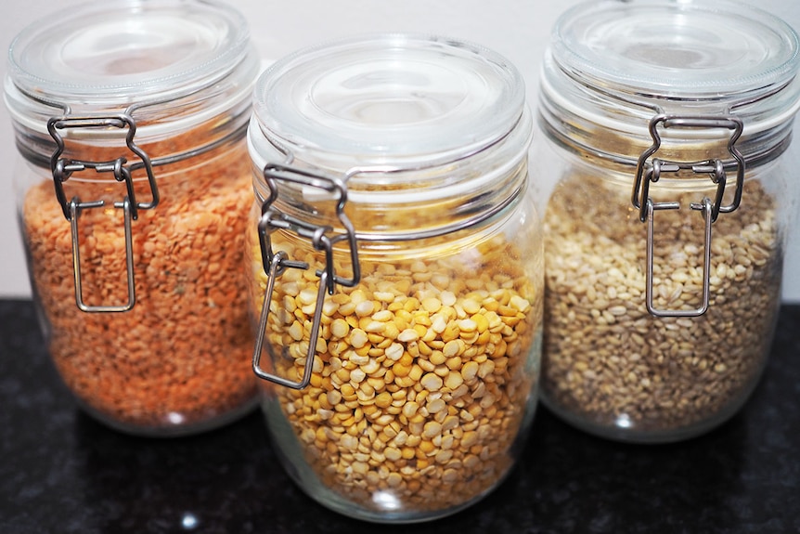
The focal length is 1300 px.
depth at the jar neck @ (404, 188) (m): 0.46
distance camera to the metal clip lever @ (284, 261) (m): 0.47
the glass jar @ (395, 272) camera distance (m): 0.48
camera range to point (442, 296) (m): 0.48
